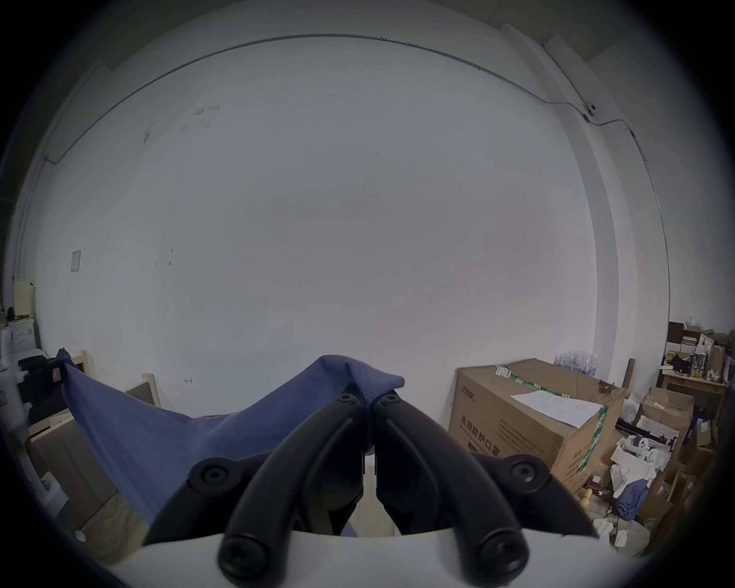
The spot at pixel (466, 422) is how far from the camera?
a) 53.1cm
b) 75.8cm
b
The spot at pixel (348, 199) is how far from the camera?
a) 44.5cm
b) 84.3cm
b
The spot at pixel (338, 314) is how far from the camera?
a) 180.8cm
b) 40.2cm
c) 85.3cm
c
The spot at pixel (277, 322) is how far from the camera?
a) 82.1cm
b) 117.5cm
a
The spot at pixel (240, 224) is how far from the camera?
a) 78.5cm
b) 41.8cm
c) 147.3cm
a
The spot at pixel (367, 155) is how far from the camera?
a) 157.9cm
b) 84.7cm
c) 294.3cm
b
